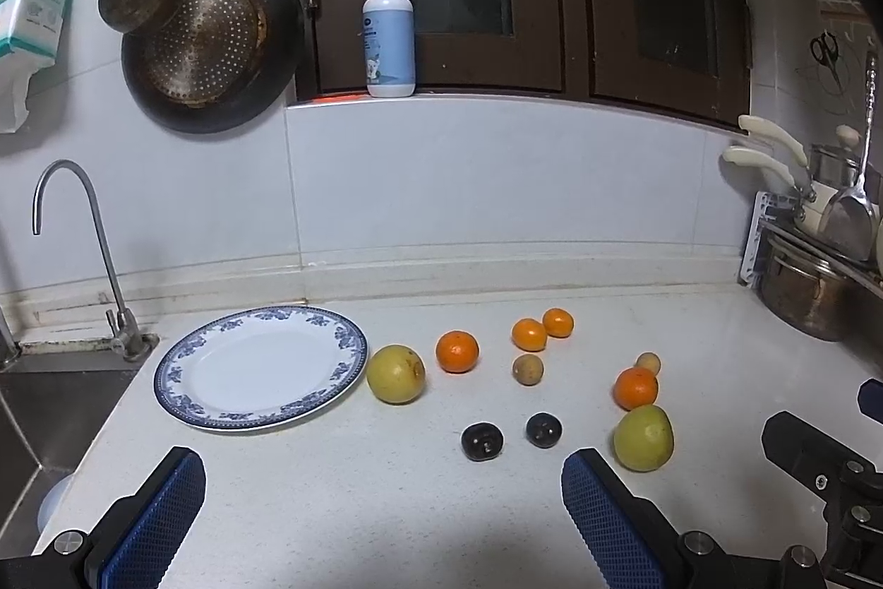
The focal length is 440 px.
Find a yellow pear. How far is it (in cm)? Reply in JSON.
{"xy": [396, 375], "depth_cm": 34.5}
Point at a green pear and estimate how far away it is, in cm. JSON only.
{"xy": [643, 438], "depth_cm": 25.6}
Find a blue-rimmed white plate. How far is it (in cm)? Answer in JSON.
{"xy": [262, 368], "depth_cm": 41.8}
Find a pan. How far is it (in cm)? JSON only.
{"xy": [212, 46], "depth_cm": 36.5}
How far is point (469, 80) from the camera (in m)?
0.496
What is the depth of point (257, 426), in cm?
32.6
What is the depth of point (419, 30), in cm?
46.7
